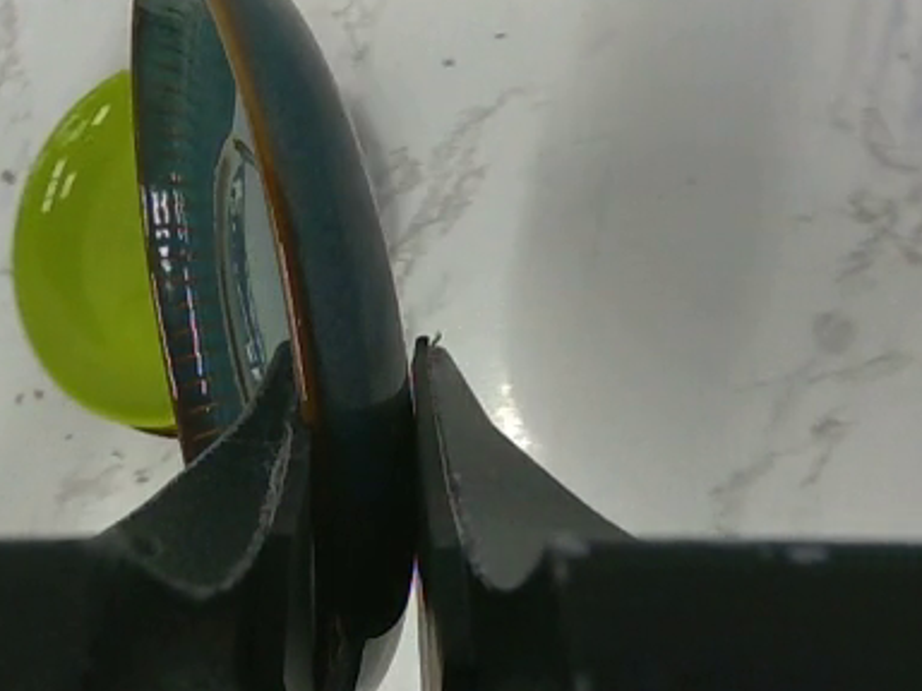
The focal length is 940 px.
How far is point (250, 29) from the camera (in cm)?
11.9
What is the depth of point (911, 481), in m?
0.283
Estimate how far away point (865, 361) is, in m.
0.293
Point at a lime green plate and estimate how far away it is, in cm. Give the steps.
Location: (82, 274)
Opposite edges: (64, 118), (101, 413)
Size in pixels = sqrt((101 - 64)**2 + (413 - 118)**2) = 297 px
True size ~ 12.9 cm
Distance from the camera = focal length * true size / size in pixels = 940 * 12.9 / 297 = 40.8 cm
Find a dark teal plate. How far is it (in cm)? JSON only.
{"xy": [306, 214], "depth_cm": 10.8}
